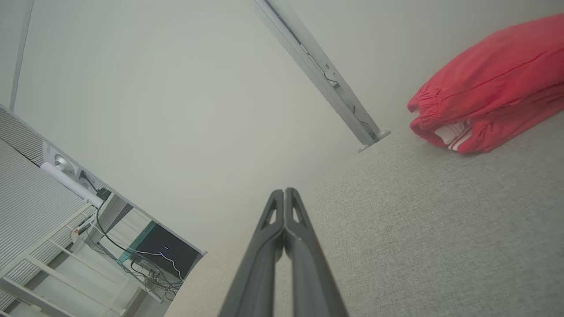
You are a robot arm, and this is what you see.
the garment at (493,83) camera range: 18.9 cm
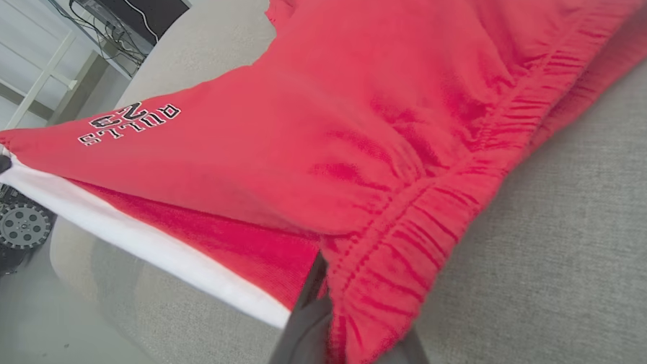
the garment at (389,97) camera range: 16.8 cm
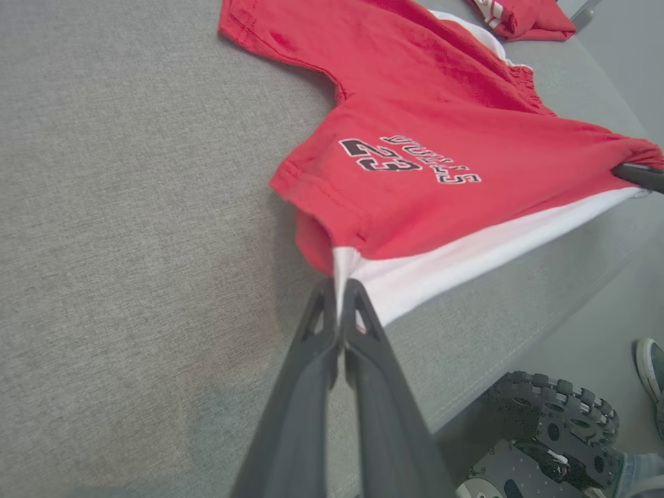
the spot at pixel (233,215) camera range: 21.0 cm
